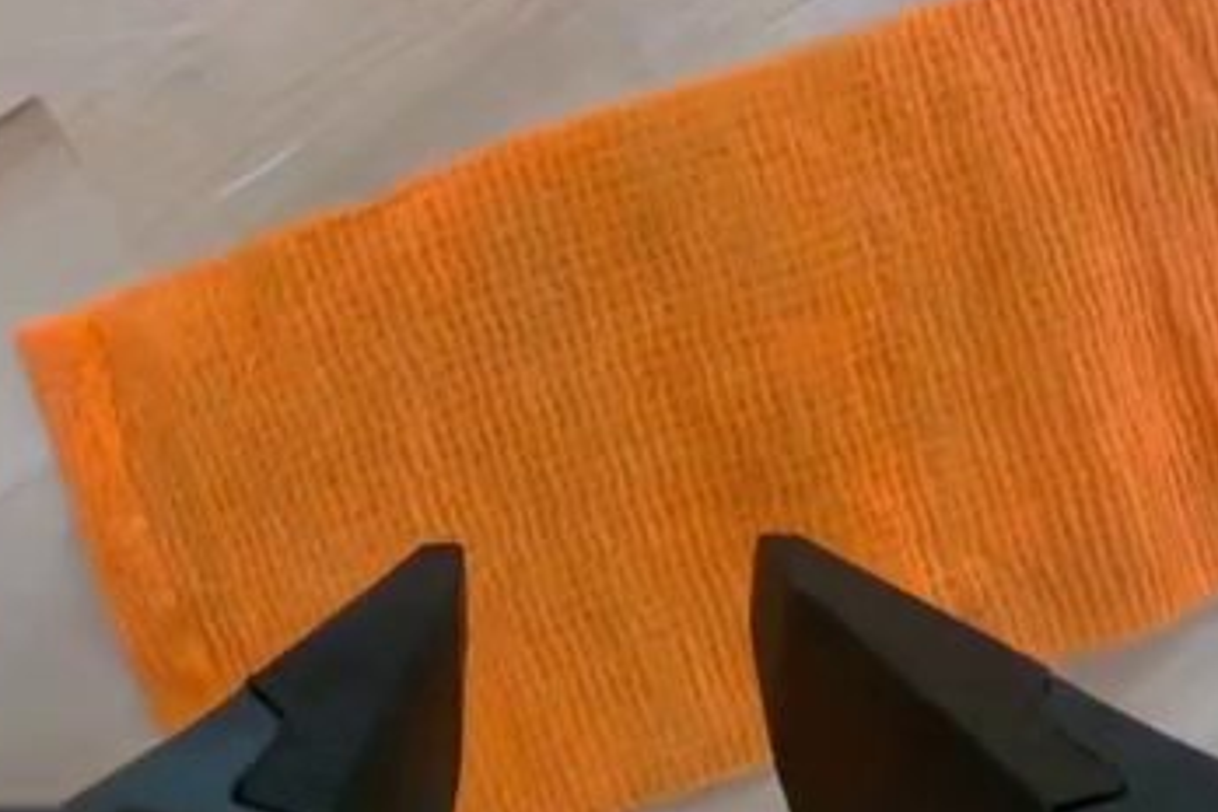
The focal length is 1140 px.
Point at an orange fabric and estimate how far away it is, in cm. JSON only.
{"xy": [1079, 292], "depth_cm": 18.1}
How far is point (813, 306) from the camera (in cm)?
17.7
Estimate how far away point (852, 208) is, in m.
0.176
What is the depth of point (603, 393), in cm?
17.4
